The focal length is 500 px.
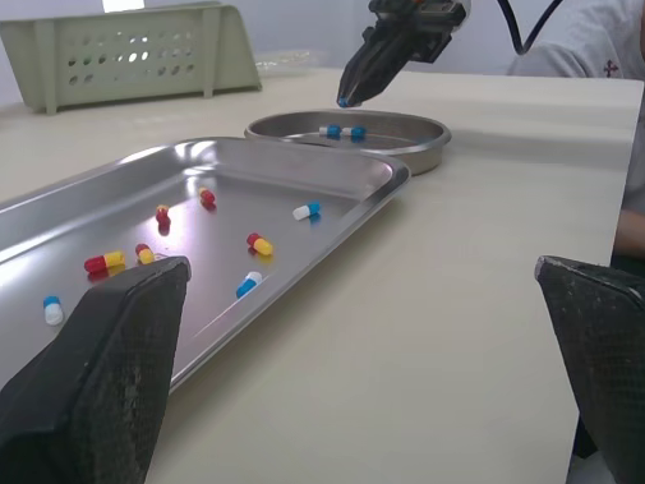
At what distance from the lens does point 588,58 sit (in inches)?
34.00

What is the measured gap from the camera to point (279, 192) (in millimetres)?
355

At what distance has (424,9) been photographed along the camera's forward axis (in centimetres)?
36.6

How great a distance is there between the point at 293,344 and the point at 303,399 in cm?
3.1

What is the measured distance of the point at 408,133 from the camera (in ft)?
1.382

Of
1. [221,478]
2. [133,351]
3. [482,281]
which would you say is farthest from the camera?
[482,281]

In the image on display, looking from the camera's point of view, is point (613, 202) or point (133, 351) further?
point (613, 202)

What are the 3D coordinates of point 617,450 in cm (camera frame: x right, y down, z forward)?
(4.5, 3.2, 7.6)

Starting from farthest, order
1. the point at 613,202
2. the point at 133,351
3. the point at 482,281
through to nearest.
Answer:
the point at 613,202 > the point at 482,281 > the point at 133,351

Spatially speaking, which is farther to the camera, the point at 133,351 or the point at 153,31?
the point at 153,31

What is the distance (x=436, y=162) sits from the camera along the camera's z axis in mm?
375

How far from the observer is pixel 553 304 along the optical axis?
9.7 centimetres

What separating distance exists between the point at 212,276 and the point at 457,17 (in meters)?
0.265

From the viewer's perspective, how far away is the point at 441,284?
0.782ft

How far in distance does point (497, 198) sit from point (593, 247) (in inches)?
3.01

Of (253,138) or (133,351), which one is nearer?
(133,351)

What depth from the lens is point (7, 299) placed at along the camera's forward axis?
0.805 feet

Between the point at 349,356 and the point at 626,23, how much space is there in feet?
3.033

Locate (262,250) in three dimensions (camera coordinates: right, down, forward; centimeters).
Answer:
(-3.2, 0.5, 27.2)

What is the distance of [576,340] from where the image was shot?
88mm

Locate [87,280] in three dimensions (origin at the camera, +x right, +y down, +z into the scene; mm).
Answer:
(-121, 20, 259)

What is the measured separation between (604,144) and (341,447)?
0.370 metres

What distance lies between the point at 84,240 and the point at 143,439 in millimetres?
253
